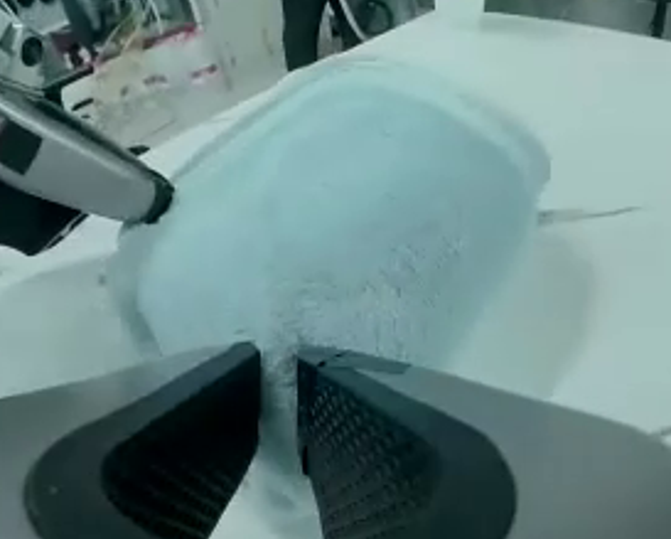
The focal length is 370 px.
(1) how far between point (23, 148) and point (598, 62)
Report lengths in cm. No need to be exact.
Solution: About 48 centimeters, straight-line.
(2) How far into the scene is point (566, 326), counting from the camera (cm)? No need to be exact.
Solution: It's roughly 16 centimeters from the lens.
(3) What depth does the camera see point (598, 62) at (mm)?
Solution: Its depth is about 312 millimeters.
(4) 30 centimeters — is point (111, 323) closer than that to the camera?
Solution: yep
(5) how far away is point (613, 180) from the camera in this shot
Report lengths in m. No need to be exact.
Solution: It's about 0.20 meters away.
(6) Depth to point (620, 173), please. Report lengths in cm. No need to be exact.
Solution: 21 centimeters, roughly.
